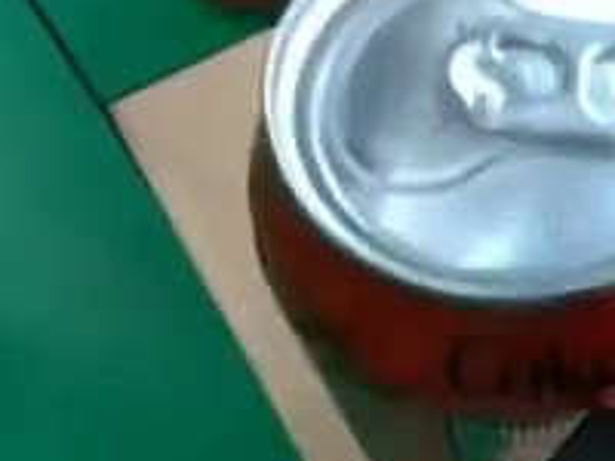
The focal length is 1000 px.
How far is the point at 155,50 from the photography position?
0.35 m

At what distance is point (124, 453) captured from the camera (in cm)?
27.9

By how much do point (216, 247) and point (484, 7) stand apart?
0.480ft

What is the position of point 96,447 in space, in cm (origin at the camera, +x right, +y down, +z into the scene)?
(-5.3, 5.8, 28.2)

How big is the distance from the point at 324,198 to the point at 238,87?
0.17 meters

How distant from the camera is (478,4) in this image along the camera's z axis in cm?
11.5

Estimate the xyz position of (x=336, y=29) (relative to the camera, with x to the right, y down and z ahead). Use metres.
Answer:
(0.004, -0.023, 0.118)

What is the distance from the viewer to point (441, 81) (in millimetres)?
111

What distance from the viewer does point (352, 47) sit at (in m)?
0.12

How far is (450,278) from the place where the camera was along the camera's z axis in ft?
0.34

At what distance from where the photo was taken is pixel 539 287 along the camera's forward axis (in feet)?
0.33

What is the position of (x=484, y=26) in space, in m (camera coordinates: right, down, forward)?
(0.020, -0.023, 0.113)

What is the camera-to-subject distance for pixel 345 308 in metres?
0.11

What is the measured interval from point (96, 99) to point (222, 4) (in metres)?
0.05

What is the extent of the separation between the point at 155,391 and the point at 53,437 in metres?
0.03

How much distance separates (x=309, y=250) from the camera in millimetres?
111
